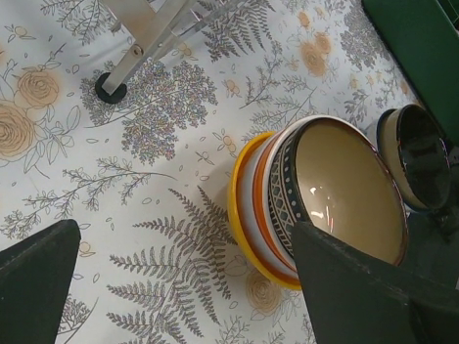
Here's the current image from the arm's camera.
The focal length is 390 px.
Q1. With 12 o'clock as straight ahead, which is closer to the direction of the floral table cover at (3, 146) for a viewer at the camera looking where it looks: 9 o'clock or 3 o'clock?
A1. 9 o'clock

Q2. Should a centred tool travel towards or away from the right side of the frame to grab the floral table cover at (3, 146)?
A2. away from

